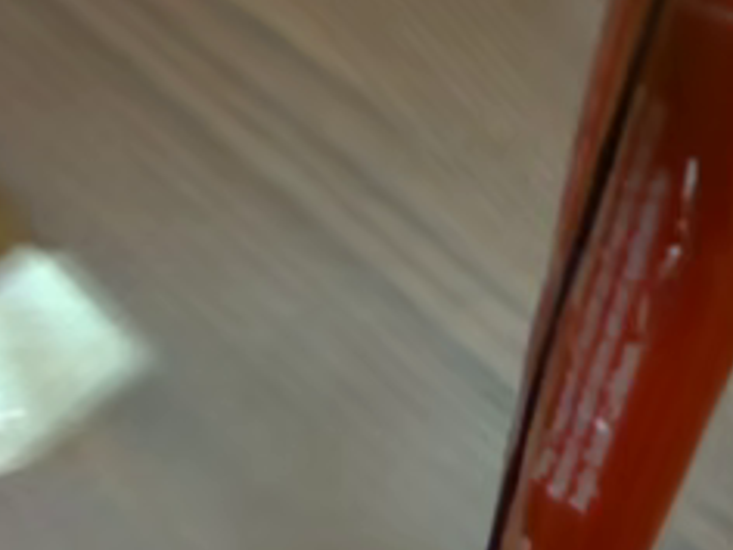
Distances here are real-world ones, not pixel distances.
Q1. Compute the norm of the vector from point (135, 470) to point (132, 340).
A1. Point (132, 340) lies at a distance from point (135, 470) of about 3.8 cm.

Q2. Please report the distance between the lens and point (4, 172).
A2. The z-distance from the camera to point (4, 172) is 32.2 cm.

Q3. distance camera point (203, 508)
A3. Point (203, 508) has a depth from the camera of 30.2 cm.

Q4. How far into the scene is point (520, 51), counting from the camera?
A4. The distance between the lens and point (520, 51) is 32.9 cm.

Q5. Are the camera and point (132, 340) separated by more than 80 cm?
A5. No

